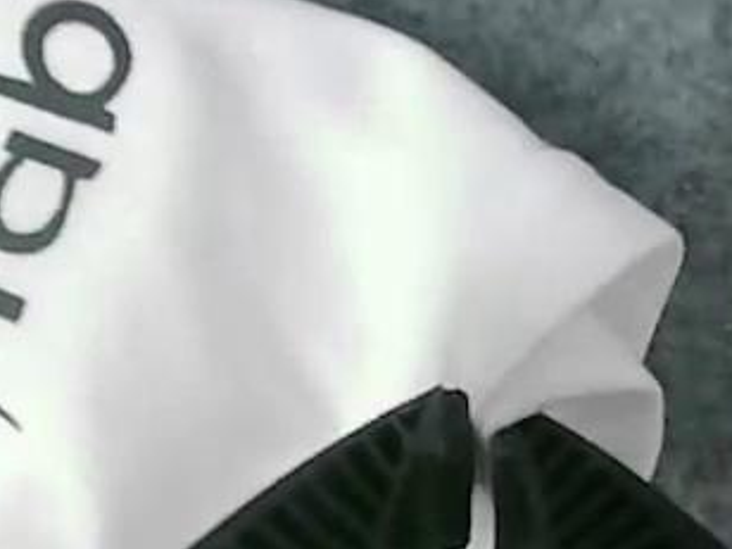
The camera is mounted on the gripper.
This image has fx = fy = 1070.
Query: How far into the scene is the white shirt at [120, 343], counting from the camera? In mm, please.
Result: 122
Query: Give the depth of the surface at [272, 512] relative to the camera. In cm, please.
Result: 10.6
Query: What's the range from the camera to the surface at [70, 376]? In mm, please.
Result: 123
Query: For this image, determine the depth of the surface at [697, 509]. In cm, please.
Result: 13.7
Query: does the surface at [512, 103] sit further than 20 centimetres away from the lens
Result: no
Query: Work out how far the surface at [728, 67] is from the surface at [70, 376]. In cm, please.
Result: 8.4
